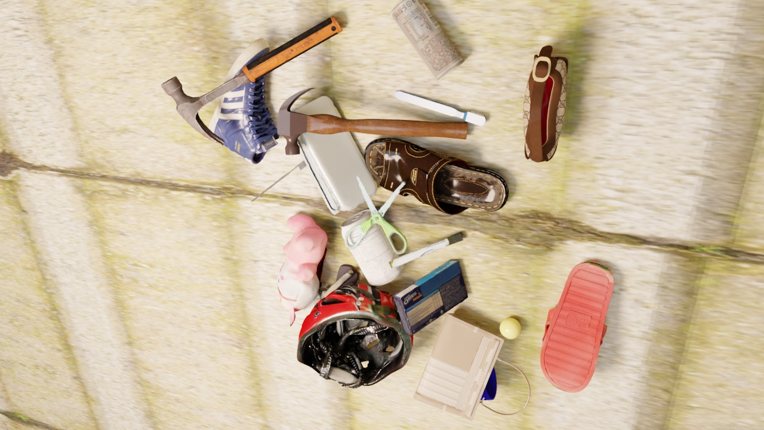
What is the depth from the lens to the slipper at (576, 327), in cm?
99.2
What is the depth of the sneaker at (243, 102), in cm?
101.9
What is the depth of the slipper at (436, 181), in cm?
96.1
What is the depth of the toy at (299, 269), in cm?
113.2
